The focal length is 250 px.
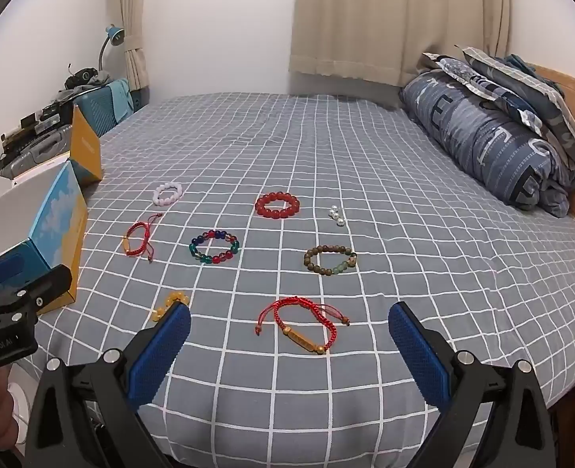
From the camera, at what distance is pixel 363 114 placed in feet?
3.164

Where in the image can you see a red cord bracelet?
(300,325)

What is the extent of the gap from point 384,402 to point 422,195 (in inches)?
17.23

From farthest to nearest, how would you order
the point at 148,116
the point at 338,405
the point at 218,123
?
the point at 148,116 → the point at 218,123 → the point at 338,405

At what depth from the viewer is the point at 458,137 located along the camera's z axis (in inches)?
25.01

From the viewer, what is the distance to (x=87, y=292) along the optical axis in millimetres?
240

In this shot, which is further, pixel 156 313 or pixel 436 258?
pixel 436 258

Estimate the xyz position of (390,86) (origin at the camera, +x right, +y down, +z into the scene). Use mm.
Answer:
(533, -774, 1034)

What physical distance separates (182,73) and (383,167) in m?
1.185

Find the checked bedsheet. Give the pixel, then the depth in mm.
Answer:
(365,145), 738 mm

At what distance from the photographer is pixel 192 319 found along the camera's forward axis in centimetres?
23.7

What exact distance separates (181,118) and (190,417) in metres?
1.078

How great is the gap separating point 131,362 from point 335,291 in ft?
0.787

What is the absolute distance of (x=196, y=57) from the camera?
99.5cm

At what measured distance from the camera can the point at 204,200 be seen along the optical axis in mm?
419

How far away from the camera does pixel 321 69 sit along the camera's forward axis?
953 mm

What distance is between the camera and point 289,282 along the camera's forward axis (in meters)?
0.283

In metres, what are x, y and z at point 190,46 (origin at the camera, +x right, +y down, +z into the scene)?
(-0.522, -1.004, 0.948)

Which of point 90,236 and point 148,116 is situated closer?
point 90,236
